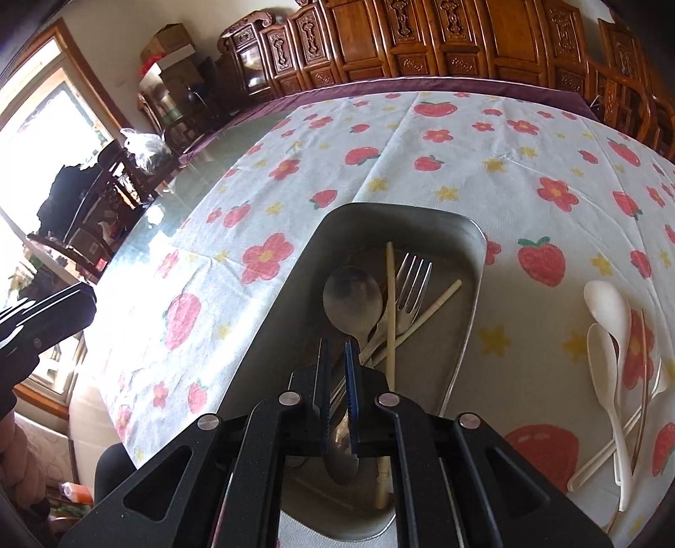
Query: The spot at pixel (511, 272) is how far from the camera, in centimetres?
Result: 17.8 cm, roughly.
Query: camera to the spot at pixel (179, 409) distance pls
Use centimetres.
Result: I'd estimate 21.3 cm.
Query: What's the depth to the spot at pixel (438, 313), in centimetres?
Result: Approximately 18.3 cm.
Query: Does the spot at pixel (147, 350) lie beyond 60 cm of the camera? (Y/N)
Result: N
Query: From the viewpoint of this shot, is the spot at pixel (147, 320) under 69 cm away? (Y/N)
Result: Y
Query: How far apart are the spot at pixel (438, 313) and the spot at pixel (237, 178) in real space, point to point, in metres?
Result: Close to 0.425 m.
